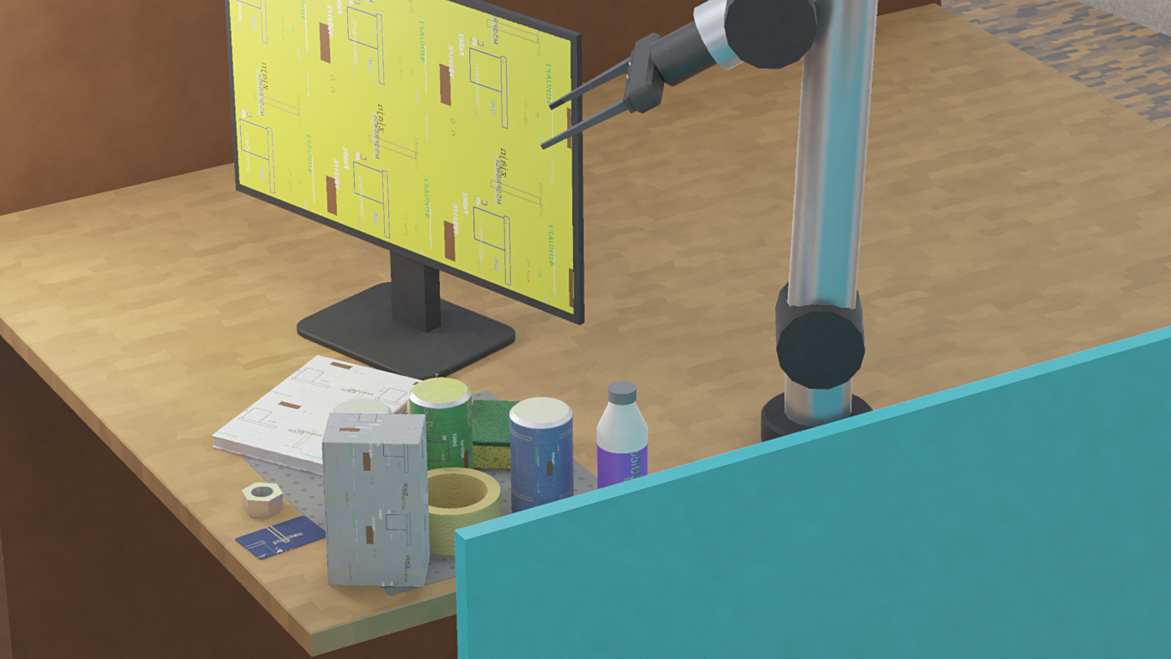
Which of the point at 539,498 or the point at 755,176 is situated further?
the point at 755,176

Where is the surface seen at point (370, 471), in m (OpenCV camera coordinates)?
(-0.216, 0.142, 3.636)

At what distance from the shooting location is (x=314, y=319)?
422.8 centimetres

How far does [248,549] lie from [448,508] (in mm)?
220

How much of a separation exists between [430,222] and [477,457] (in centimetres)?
33.0

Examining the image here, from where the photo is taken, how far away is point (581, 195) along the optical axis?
3.929 meters

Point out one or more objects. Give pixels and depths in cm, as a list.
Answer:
- card [281, 537]: 378.7 cm
- monitor [416, 160]: 408.6 cm

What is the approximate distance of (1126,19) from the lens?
7.532 metres

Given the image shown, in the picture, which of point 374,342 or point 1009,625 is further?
point 374,342

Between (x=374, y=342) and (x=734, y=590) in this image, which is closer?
(x=734, y=590)

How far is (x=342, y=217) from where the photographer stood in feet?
13.813

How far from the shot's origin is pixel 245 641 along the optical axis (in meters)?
4.970

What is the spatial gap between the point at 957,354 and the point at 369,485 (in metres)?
0.833

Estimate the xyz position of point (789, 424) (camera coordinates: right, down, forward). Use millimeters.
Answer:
(221, 103, 3931)

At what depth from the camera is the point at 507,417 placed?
3.951 meters

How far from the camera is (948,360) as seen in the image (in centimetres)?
414.1

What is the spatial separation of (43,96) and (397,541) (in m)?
1.074

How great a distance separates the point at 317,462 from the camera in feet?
12.808
